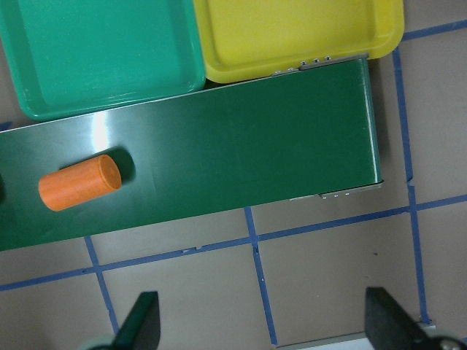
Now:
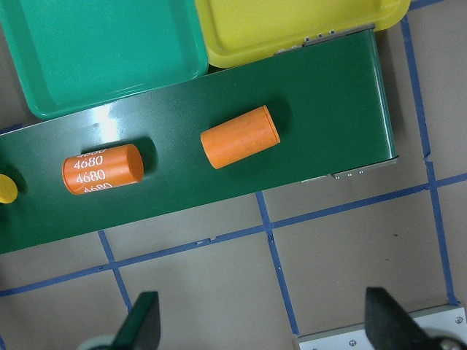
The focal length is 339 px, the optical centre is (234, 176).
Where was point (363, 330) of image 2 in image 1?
[338, 343]
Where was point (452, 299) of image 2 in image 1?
[425, 317]
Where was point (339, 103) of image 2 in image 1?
[330, 127]
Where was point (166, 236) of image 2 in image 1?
[151, 243]
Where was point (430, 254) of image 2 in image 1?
[406, 273]
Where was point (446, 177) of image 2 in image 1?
[426, 201]
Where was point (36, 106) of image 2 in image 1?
[28, 106]
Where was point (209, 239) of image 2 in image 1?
[194, 248]
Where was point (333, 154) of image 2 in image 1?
[322, 176]
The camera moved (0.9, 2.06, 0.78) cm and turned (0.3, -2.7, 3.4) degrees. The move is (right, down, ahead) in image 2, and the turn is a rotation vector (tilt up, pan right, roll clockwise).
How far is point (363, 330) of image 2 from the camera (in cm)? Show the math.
Same point in image 1: (338, 343)
Lens distortion: small
With the camera's turn undone = (338, 343) rotated by (-0.3, 2.7, -3.4) degrees = (366, 341)
Disparity in y = 341 - 330 = 11 px
Pixels from centre = 341 - 176 = 165 px
Depth = (focal length * move down - pixels from centre * move ahead) / disparity = (339 * 2.06 - 165 * 0.78) / 11 = (698.34 - 128.7) / 11 = 569.64 / 11 = 51.8 cm
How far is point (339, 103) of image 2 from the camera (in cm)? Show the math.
Same point in image 1: (330, 127)
Lens distortion: small
With the camera's turn undone = (330, 127) rotated by (-0.3, 2.7, -3.4) degrees = (344, 122)
Disparity in y = 122 - 103 = 19 px
Pixels from centre = 122 - 176 = -54 px
Depth = (focal length * move down - pixels from centre * move ahead) / disparity = (339 * 2.06 - (-54) * 0.78) / 19 = (698.34 - (-42.12)) / 19 = 740.46 / 19 = 39.0 cm
